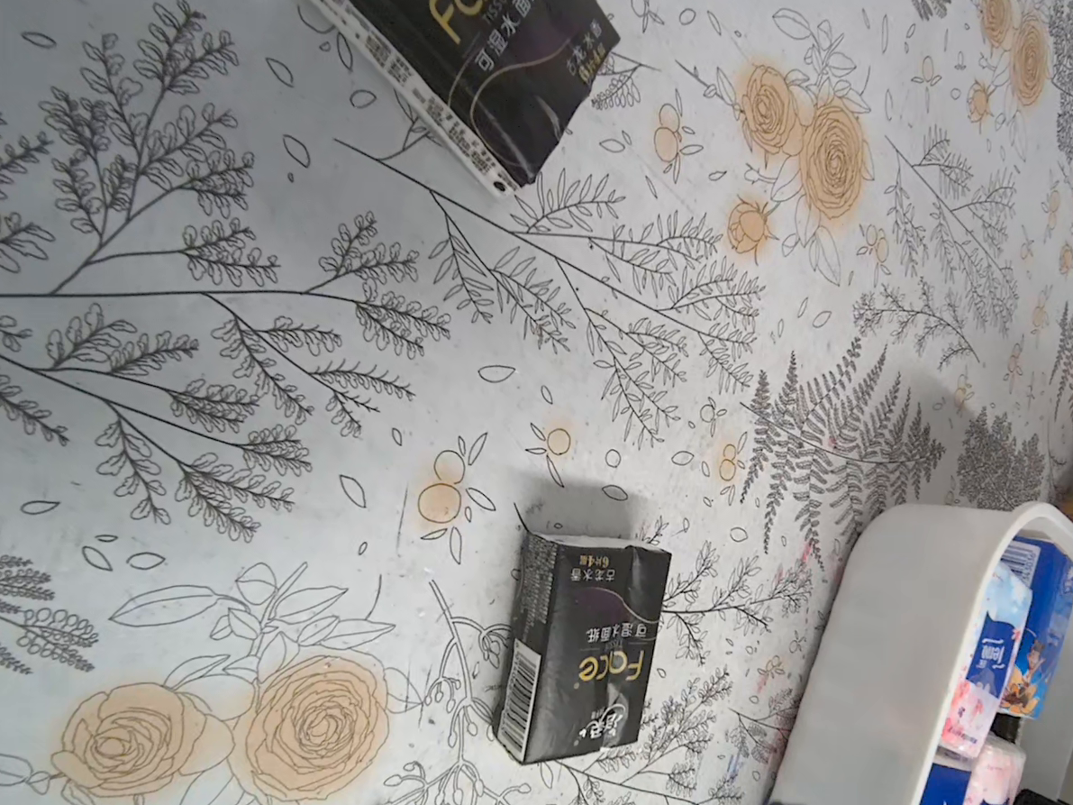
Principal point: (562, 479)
in camera coordinates (x right, y down, z forward), what is the position of the black packet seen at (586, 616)? use cm. [0.4, 3.5, 18.0]
